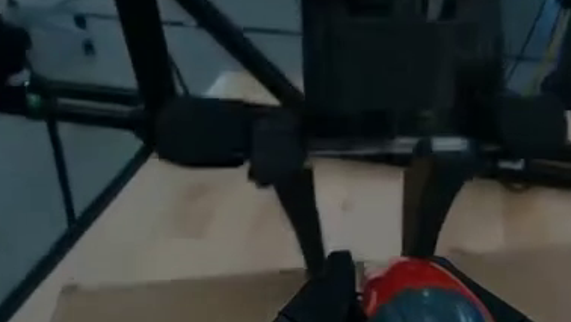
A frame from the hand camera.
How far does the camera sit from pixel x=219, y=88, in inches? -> Maybe 29.4 in.
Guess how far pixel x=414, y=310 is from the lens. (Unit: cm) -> It's 6.4 cm away.
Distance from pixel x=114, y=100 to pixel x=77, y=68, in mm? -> approx 1947 mm
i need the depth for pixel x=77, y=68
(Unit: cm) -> Close to 249.7 cm.
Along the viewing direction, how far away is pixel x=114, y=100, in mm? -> Pixel x=114, y=100 sits about 729 mm away.
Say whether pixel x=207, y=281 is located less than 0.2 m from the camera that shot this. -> no
